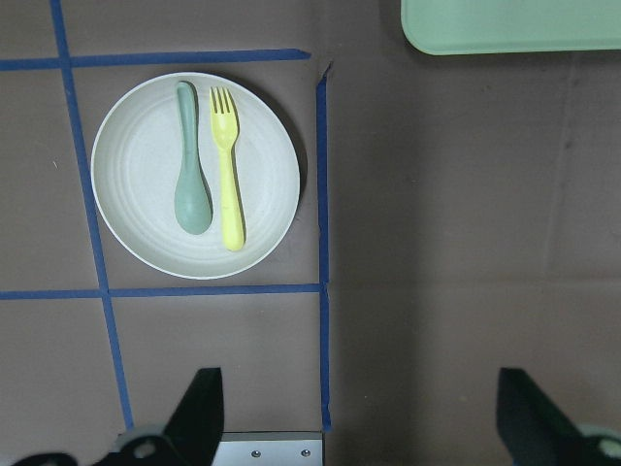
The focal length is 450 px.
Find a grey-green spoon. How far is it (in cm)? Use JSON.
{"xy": [192, 206], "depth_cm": 45.2}
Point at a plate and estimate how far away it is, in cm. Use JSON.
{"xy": [137, 149], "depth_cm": 44.3}
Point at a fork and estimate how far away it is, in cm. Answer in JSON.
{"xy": [225, 126], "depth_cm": 42.7}
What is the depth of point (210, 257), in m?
0.48
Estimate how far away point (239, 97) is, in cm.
42.3
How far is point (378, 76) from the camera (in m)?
0.42
